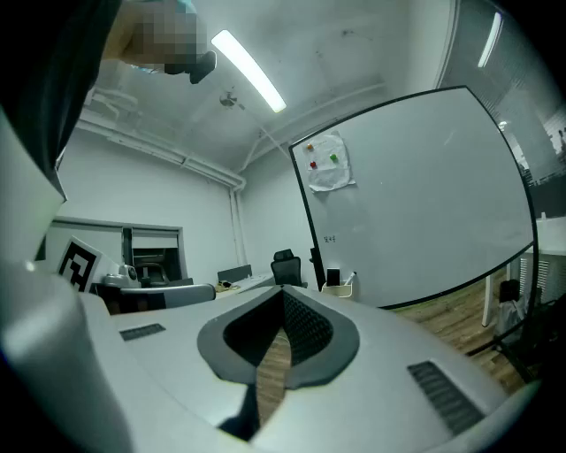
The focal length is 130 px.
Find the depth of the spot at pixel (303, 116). Approx. 224.8 centimetres
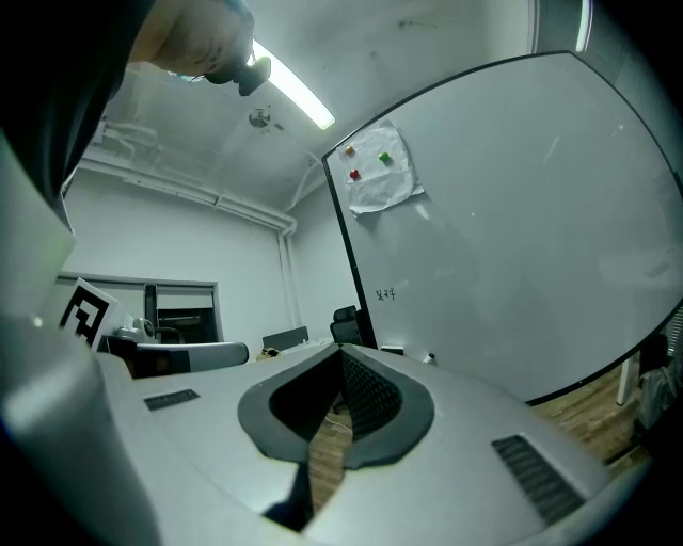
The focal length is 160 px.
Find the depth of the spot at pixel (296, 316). Approx. 268.7 centimetres
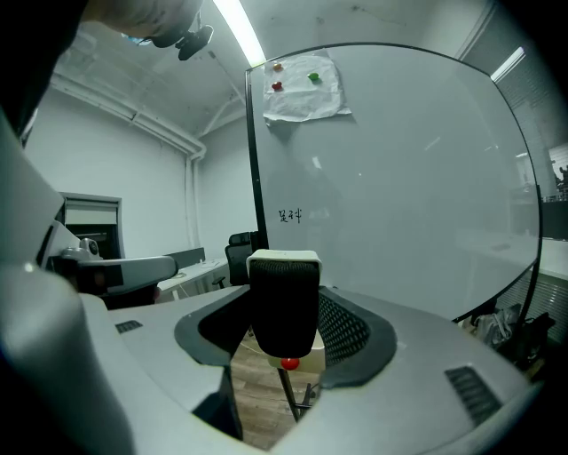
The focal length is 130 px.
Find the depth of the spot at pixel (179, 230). Approx. 197.3 centimetres
